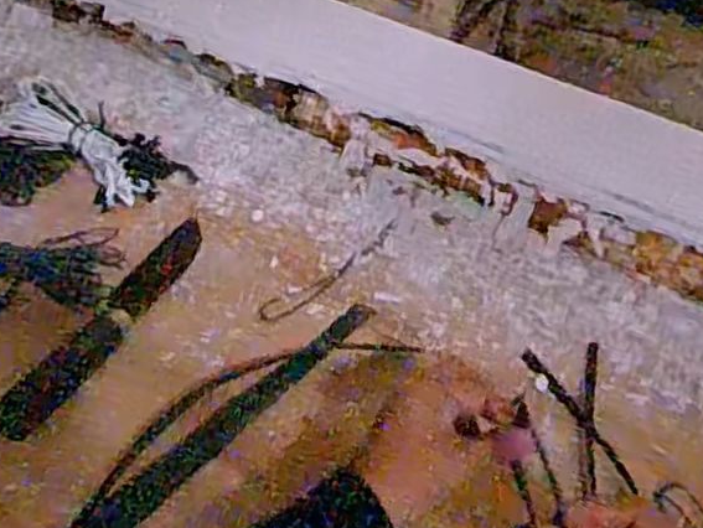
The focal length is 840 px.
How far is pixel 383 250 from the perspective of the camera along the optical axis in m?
0.634

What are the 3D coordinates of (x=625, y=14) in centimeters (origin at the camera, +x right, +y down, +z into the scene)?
(47.0, -43.1, 147.6)

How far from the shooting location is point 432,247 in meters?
0.642

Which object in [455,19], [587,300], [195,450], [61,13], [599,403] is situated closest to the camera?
[195,450]

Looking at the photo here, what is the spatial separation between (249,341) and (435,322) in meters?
0.132

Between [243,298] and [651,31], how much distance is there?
1144mm

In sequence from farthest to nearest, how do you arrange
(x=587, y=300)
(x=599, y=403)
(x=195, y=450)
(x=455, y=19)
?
(x=455, y=19) → (x=587, y=300) → (x=599, y=403) → (x=195, y=450)

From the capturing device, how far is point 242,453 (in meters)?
0.507

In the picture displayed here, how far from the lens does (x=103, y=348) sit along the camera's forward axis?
54.1cm

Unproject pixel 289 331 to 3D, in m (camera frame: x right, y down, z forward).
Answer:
(-0.044, 0.047, 0.576)

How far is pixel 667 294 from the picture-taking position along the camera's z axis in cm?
62.4

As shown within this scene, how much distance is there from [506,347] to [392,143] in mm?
199

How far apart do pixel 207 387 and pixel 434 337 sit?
0.160m

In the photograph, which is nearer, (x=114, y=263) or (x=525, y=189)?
(x=114, y=263)

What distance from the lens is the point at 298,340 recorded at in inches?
22.55

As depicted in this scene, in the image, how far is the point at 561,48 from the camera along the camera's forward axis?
1.556 meters

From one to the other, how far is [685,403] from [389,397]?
19.6 cm

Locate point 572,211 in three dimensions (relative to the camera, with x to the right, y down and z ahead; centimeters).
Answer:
(16.2, -3.9, 63.1)

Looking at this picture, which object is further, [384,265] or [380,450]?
[384,265]

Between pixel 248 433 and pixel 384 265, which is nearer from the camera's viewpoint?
pixel 248 433

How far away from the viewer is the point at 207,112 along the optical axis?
72.5 centimetres

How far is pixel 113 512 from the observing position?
463mm

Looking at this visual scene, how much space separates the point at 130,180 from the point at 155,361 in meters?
0.153
